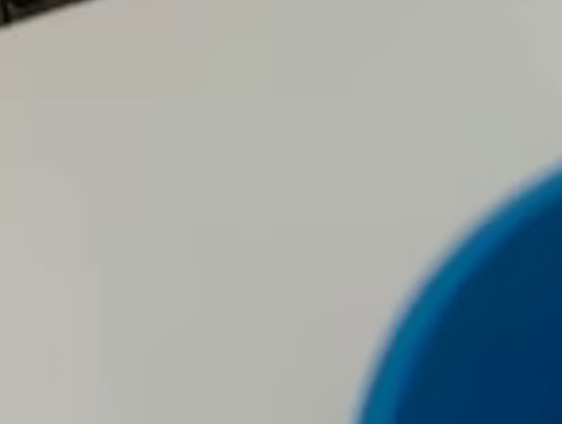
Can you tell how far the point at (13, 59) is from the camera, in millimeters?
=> Somewhere near 505 millimeters.
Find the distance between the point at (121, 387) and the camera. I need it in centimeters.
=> That's 35.7 centimeters.
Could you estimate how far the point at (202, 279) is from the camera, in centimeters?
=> 38.2 centimeters or so.
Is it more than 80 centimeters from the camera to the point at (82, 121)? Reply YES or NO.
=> NO.
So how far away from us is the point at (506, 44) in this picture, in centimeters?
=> Close to 43.0 centimeters.
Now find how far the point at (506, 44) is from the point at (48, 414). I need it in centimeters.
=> Around 20.9 centimeters.
